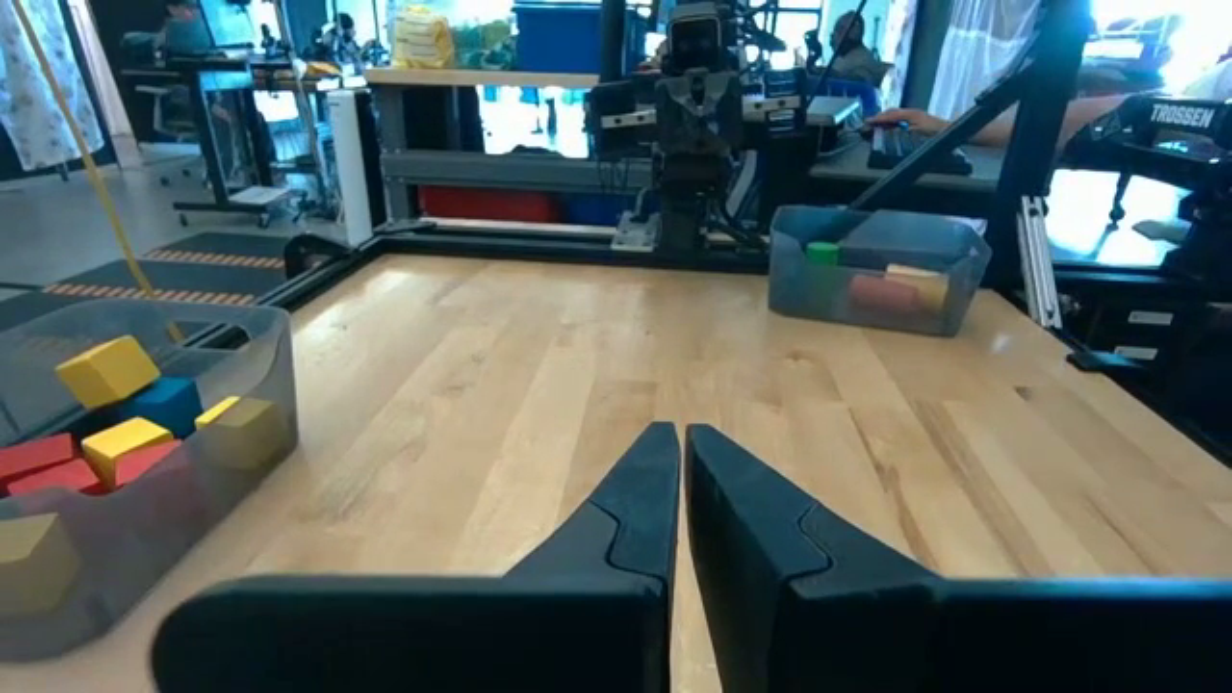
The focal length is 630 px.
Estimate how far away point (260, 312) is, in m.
0.383
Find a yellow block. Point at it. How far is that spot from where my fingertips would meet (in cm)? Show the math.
Where the fingertips would meet: at (678, 462), depth ≈ 11.0 cm
Yellow block: at (104, 374), depth ≈ 36.7 cm
Ahead = object depth - fingertip depth = 36.7 - 11.0 = 25.7 cm
Right of the fingertips ≈ -31.7 cm
Down from the fingertips ≈ -0.6 cm
Straight-line distance = √(ahead² + right² + down²) = √(25.7² + (-31.7)² + (-0.6)²) = 40.8 cm
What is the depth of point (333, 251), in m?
0.702
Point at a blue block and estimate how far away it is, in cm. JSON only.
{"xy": [164, 403], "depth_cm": 38.0}
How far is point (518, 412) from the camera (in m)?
0.436
